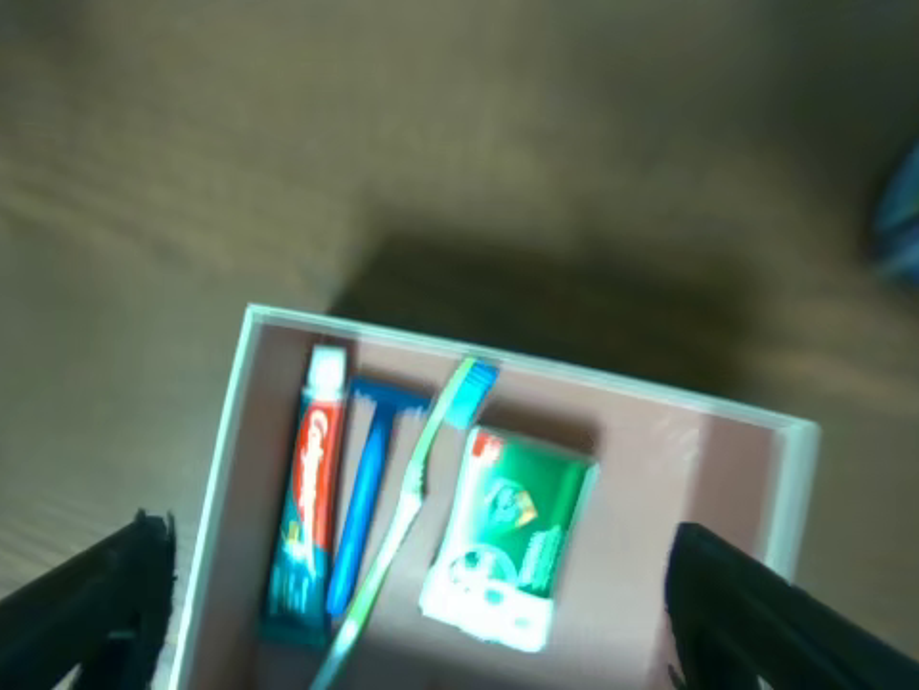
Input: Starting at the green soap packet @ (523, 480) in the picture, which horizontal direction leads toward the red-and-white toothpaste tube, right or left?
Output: left
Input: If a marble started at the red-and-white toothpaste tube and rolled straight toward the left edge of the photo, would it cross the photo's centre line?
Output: no
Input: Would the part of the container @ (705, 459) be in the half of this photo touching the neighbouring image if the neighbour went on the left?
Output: no
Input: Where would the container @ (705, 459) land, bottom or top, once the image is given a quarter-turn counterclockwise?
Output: top
